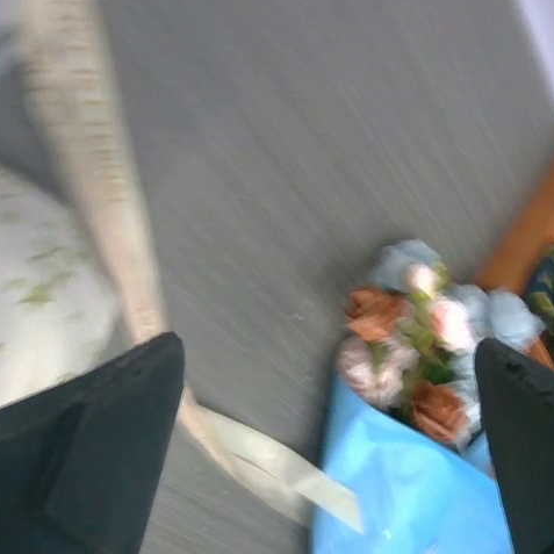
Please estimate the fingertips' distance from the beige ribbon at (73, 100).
approx. 22.8 cm
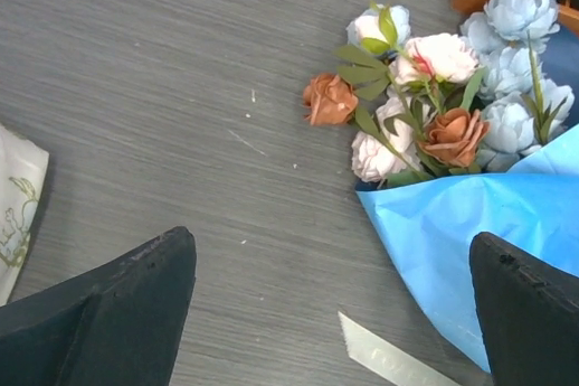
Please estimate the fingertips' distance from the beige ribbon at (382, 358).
approx. 26.0 cm
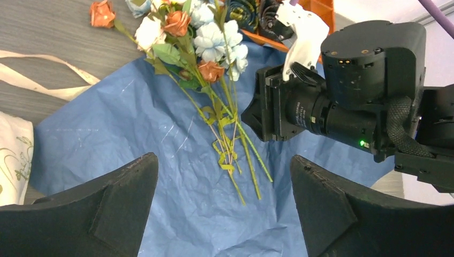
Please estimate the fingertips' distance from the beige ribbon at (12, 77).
approx. 37.2 cm
